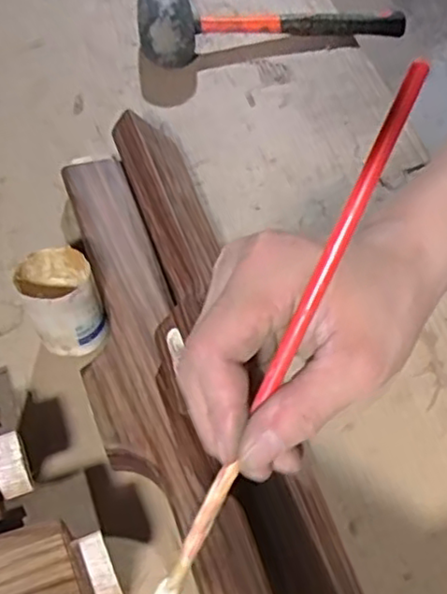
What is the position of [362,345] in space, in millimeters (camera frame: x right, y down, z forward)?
(53, 19, 246)

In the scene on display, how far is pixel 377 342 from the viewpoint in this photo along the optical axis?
0.248 m

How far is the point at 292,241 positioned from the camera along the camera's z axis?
0.805 feet

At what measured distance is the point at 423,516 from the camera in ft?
1.548

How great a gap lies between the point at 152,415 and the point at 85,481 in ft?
0.257

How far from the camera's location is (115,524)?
48.9 centimetres

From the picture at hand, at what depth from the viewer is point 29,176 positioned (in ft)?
2.592

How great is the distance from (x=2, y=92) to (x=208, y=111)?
0.268 metres

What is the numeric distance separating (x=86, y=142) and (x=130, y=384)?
0.404 meters

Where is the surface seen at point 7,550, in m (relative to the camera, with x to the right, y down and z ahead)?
(-0.133, 0.157, 0.402)

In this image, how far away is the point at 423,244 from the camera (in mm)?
283

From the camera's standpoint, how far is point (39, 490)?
511 millimetres

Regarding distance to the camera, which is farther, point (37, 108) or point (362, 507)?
point (37, 108)

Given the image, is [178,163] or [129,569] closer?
[129,569]

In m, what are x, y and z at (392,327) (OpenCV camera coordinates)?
(0.066, 0.012, 0.253)

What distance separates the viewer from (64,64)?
3.050 feet

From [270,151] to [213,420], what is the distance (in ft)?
1.922

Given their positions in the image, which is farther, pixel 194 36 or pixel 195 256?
pixel 194 36

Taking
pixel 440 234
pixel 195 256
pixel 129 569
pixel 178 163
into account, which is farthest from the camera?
pixel 178 163

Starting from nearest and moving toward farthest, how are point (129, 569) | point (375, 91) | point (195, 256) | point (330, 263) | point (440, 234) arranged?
point (330, 263)
point (440, 234)
point (129, 569)
point (195, 256)
point (375, 91)

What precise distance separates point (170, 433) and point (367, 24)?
68.5 cm

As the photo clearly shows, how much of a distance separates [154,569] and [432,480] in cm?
22.2

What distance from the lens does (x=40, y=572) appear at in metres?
0.392
